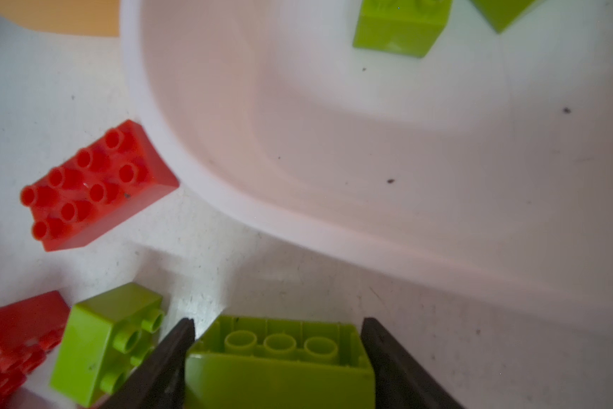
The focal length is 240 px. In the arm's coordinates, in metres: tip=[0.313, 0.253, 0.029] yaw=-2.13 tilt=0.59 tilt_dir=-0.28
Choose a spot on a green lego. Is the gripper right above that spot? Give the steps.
Green lego: at (228, 367)
Where the gripper would land: (278, 314)
Gap right in the image ≈ -0.010 m
Gap up in the image ≈ -0.003 m
Image right, in the arm's axes = (cos(yaw), sin(yaw)) = (cos(-2.13), sin(-2.13)) = (-0.531, -0.848)
Image up, in the arm's axes = (-sin(yaw), cos(yaw)) = (0.848, -0.531)
Move = gap right × image right + gap up × image up = -0.010 × (-0.531, -0.848) + (-0.003) × (0.848, -0.531) = (0.003, 0.010) m
Target = tip + move = (0.313, 0.253) + (0.003, 0.010) = (0.316, 0.263) m
Distance to move = √(0.003² + 0.010²) = 0.010 m
Lined up (within 0.02 m)? 0.010 < 0.02, so yes
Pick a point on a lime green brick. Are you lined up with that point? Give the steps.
Lime green brick: at (405, 11)
Where the gripper would land: (278, 314)
Gap right in the image ≈ 0.052 m
Gap up in the image ≈ 0.111 m
Image right, in the arm's axes = (cos(yaw), sin(yaw)) = (cos(-2.13), sin(-2.13)) = (-0.531, -0.848)
Image up, in the arm's axes = (-sin(yaw), cos(yaw)) = (0.848, -0.531)
Move = gap right × image right + gap up × image up = 0.052 × (-0.531, -0.848) + 0.111 × (0.848, -0.531) = (0.067, -0.103) m
Target = tip + move = (0.313, 0.253) + (0.067, -0.103) = (0.380, 0.150) m
Distance to move = √(0.067² + (-0.103)²) = 0.123 m
Lined up (within 0.02 m)? 0.123 ≥ 0.02, so no
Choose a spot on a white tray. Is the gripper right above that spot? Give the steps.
White tray: at (287, 120)
Where the gripper would land: (278, 314)
Gap right in the image ≈ 0.005 m
Gap up in the image ≈ 0.084 m
Image right, in the arm's axes = (cos(yaw), sin(yaw)) = (cos(-2.13), sin(-2.13)) = (-0.531, -0.848)
Image up, in the arm's axes = (-sin(yaw), cos(yaw)) = (0.848, -0.531)
Move = gap right × image right + gap up × image up = 0.005 × (-0.531, -0.848) + 0.084 × (0.848, -0.531) = (0.069, -0.049) m
Target = tip + move = (0.313, 0.253) + (0.069, -0.049) = (0.382, 0.204) m
Distance to move = √(0.069² + (-0.049)²) = 0.085 m
Lined up (within 0.02 m)? 0.085 ≥ 0.02, so no
